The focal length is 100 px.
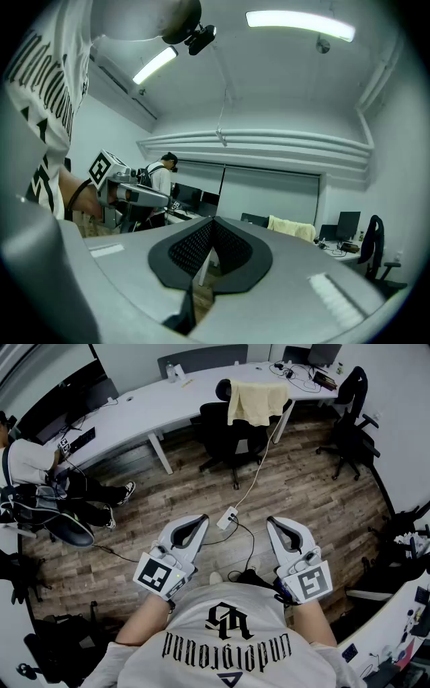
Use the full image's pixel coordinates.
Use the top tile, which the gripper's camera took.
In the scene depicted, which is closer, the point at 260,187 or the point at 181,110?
the point at 260,187

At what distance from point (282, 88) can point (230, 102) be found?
1061 millimetres

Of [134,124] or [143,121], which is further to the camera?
[143,121]

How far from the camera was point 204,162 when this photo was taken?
7.022 ft

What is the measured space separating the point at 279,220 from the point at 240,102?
2190 millimetres

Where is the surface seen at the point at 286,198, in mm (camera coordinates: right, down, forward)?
(1138, 456, 1427)

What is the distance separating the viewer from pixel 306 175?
1.35 m

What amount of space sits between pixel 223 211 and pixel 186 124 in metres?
2.09

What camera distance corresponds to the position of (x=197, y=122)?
7.031 feet

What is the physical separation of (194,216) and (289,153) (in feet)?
5.82

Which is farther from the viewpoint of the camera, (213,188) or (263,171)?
(213,188)

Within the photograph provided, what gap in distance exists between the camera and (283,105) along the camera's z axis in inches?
59.28

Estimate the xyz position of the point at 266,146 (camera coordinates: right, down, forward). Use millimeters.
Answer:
(797, -361, 1480)

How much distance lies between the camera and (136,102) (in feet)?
7.15

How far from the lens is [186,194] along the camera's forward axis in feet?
5.65

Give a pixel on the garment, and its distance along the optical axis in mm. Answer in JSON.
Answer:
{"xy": [293, 229], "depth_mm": 422}

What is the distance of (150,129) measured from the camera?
9.166ft

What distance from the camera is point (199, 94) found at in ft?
6.35
